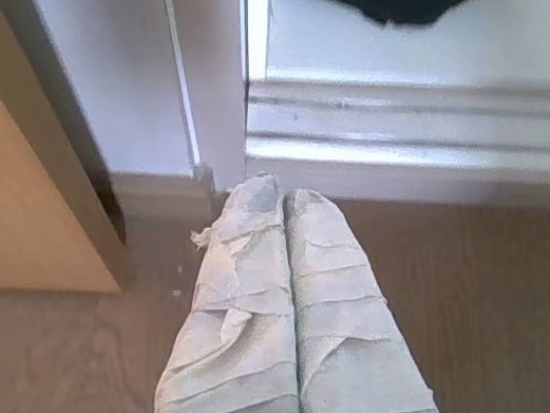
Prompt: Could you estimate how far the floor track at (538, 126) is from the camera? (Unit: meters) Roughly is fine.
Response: About 0.74 m

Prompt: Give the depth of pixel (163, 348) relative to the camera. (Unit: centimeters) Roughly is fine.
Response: About 70 cm

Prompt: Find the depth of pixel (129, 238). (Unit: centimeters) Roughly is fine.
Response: About 74 cm

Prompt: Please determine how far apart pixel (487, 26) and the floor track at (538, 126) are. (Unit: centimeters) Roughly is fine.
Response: About 13 cm

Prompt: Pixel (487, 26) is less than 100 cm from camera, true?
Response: Yes

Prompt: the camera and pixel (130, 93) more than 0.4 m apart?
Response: Yes

